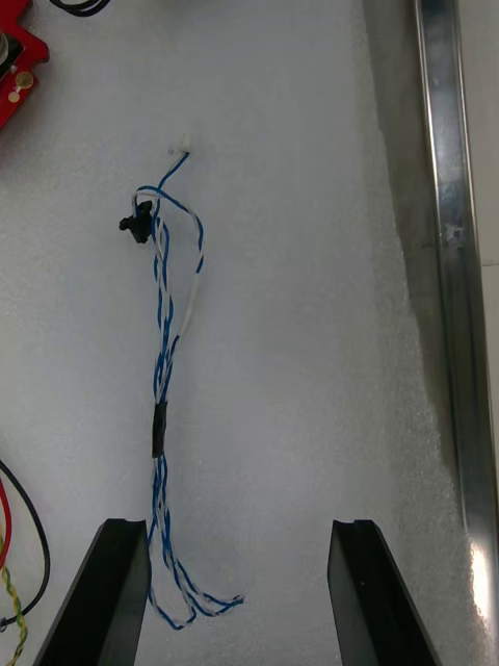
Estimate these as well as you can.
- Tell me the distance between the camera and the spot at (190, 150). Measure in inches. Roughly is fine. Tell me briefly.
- The spot at (190, 150) sits about 6 inches away.
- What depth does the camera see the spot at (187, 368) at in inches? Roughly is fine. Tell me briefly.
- The depth is 6 inches.
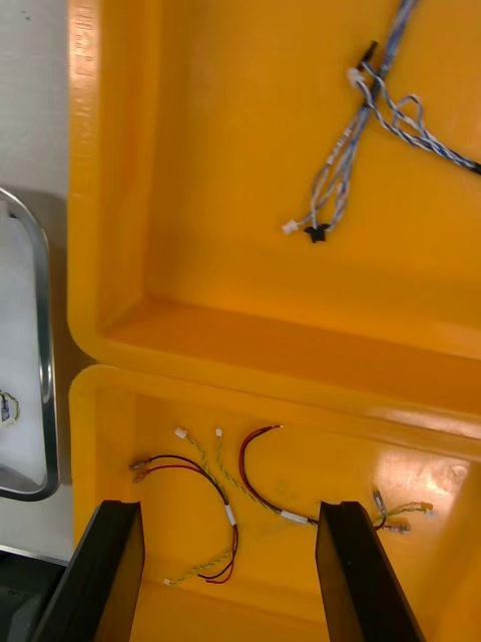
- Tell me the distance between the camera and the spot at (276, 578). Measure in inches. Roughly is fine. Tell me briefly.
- The spot at (276, 578) sits about 14 inches away.
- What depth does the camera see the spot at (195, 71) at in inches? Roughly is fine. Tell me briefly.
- The depth is 9 inches.
